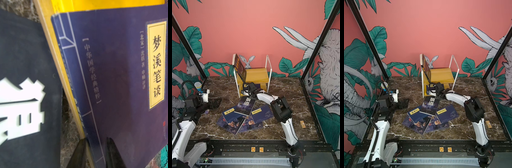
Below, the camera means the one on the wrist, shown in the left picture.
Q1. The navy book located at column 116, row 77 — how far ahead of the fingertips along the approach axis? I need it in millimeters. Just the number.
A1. 27

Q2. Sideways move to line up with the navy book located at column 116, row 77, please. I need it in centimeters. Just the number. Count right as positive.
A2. 2.1

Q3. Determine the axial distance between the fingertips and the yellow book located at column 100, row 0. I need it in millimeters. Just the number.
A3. 43

